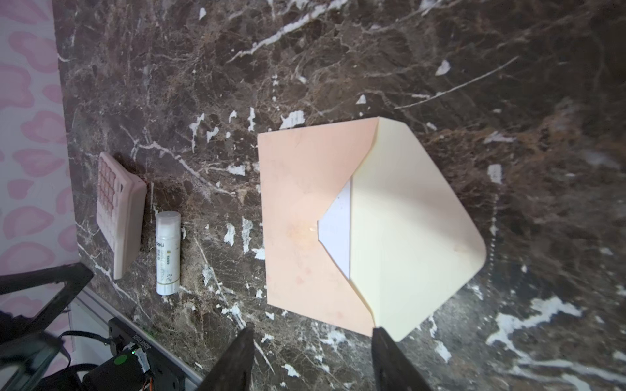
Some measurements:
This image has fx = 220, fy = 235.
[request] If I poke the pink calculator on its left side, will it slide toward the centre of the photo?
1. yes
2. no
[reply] 1.
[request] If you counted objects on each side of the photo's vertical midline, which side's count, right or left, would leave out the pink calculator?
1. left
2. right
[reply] 2.
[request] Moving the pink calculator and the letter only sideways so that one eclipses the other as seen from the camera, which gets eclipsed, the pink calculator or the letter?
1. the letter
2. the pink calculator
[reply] 2.
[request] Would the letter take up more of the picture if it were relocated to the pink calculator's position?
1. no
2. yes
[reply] 1.
